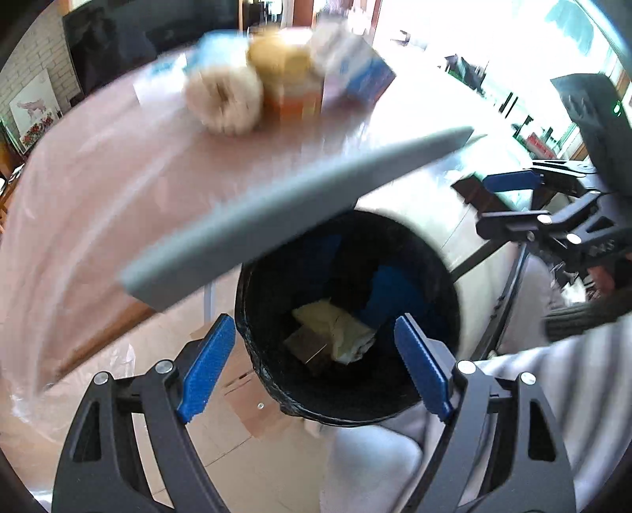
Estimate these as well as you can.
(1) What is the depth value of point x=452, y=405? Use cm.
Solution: 5.5 centimeters
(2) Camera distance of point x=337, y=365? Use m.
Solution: 0.343 meters
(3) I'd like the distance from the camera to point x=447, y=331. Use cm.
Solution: 22.7 centimeters
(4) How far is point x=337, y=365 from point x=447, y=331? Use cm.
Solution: 17.9 centimeters
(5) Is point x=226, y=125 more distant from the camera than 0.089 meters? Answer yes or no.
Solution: yes
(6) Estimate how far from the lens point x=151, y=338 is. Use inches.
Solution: 26.5 inches
